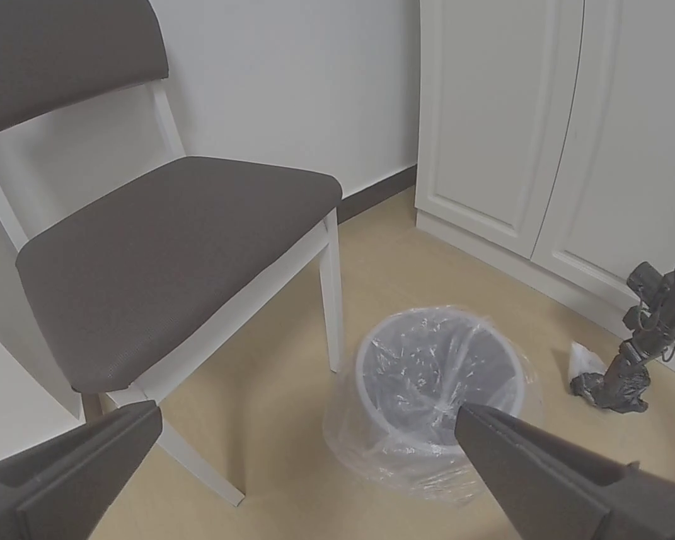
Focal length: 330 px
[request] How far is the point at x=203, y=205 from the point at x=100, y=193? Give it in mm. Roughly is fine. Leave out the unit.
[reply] 392
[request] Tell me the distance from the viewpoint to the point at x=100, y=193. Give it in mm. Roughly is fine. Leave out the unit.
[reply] 582
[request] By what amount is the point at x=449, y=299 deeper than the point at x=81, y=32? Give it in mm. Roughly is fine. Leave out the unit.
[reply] 529
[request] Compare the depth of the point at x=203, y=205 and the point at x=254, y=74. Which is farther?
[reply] point at x=254, y=74
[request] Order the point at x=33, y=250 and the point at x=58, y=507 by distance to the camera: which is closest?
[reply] point at x=58, y=507
